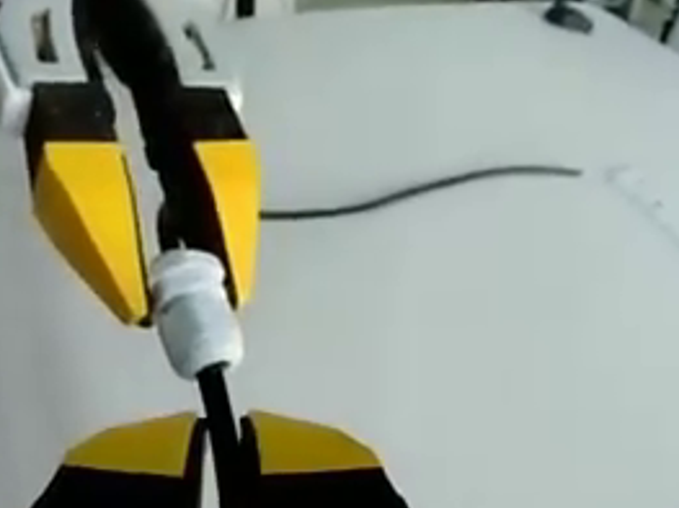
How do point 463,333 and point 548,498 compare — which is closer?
point 548,498

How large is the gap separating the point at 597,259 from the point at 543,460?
0.199 m

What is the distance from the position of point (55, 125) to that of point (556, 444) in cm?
31.4

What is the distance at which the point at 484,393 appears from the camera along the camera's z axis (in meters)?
0.325

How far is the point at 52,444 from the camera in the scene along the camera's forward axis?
24.9cm

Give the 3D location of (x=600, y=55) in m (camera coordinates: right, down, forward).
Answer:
(0.451, -0.296, 0.799)

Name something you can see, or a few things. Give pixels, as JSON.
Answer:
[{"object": "thin black cable", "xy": [220, 416]}]

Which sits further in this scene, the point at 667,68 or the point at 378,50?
the point at 667,68

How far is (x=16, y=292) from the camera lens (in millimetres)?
310

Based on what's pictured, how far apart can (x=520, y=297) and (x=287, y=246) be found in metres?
0.174

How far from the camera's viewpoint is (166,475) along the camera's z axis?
81 mm

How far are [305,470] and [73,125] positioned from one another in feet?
0.342

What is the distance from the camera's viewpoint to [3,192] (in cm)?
37.1

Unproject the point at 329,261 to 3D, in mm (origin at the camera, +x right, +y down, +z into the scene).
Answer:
(-7, 5, 383)

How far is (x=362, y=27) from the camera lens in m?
0.709

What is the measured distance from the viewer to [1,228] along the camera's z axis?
0.345m

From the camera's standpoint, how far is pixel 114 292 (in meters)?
0.124

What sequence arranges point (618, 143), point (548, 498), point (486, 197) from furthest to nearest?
point (618, 143) → point (486, 197) → point (548, 498)
